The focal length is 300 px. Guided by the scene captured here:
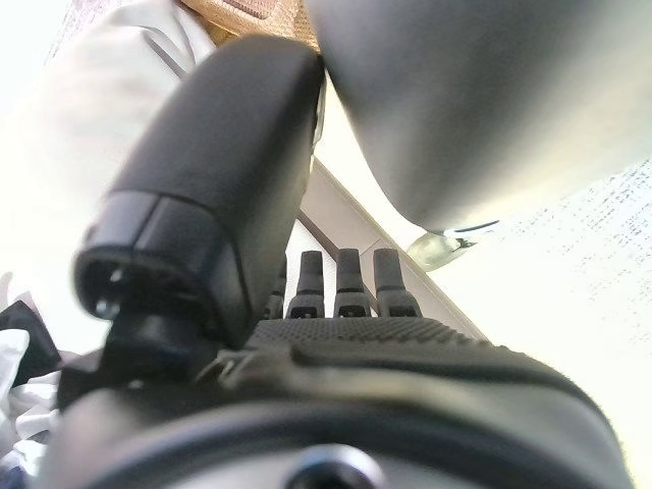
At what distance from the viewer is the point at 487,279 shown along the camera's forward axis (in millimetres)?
546

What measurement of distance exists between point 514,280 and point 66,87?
2.516 ft

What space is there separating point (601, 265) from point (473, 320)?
209mm

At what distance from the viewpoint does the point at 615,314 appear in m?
0.48

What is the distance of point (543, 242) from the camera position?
1.680 ft

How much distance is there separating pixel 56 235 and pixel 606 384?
2.729 ft

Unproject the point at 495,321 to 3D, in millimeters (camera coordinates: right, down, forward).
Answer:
(342, 139, 545)

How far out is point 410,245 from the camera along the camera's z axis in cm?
59.2

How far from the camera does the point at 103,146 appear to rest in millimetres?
414

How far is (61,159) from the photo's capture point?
1.321 feet

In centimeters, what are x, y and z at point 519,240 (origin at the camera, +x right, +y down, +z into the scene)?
(37.0, -0.3, 52.5)

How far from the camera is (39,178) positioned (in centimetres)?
39.9

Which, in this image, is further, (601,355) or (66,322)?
(601,355)

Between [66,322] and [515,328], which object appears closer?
[66,322]

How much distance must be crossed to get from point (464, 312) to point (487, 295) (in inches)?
1.93

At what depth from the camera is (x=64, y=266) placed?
1.195 ft

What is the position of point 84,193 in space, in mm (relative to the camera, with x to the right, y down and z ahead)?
(-272, -62, 386)

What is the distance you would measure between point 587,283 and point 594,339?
3.60 inches

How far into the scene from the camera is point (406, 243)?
0.59 meters

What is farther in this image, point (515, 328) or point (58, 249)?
point (515, 328)
